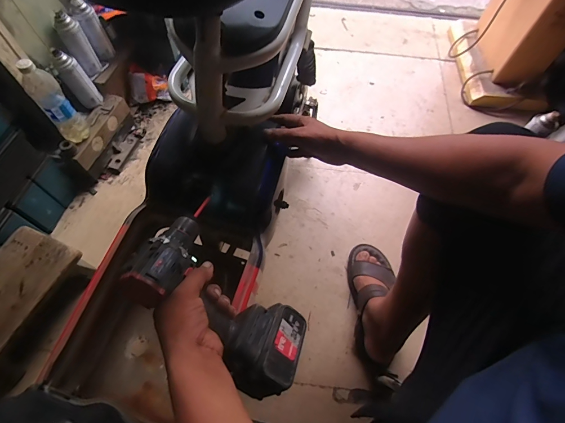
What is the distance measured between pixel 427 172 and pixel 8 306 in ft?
2.716

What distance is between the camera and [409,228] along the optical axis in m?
0.532

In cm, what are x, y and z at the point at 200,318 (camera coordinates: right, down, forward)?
(-9.4, 12.3, 36.6)

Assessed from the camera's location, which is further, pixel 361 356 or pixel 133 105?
pixel 133 105

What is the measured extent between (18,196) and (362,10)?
4.912 ft

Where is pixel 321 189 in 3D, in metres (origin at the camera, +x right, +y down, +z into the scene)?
(0.119, -0.065, 0.963)

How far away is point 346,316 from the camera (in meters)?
0.798

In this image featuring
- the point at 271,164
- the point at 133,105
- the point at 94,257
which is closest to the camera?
the point at 271,164

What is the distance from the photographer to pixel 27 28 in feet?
2.469

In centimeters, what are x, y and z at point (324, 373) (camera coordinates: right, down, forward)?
(9.6, 37.2, 73.4)

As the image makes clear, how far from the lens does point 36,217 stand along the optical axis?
0.814 meters

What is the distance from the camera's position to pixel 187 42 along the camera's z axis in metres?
0.425

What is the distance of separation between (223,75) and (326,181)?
580 millimetres

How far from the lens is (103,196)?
3.086 ft

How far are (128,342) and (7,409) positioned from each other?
0.225m

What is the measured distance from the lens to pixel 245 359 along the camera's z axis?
39.1 cm

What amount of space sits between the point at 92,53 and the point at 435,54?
1.284 m

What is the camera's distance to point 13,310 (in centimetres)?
65.4

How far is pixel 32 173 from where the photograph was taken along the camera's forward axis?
787mm

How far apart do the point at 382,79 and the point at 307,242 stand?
0.752 metres

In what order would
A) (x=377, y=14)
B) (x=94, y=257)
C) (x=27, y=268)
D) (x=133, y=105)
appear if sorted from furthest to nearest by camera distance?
(x=377, y=14)
(x=133, y=105)
(x=94, y=257)
(x=27, y=268)

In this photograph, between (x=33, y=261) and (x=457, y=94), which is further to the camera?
(x=457, y=94)
